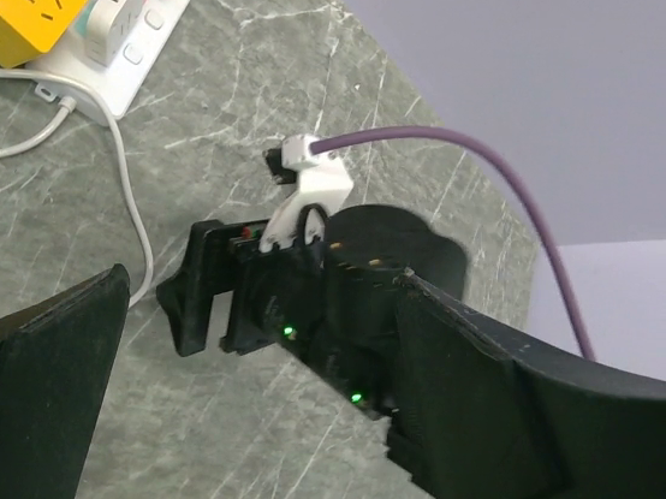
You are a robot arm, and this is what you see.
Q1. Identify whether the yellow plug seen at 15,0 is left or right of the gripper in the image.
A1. Left, I think.

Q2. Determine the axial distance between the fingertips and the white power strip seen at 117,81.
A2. The white power strip seen at 117,81 is 26 centimetres ahead.

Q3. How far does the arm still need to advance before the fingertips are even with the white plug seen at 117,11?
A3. The white plug seen at 117,11: 25 centimetres.

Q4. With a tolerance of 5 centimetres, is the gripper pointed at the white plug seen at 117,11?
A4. No.

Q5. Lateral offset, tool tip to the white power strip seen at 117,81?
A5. Roughly 13 centimetres left.

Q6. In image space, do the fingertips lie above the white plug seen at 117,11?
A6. No.

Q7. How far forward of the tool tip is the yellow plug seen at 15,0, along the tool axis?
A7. Approx. 21 centimetres.

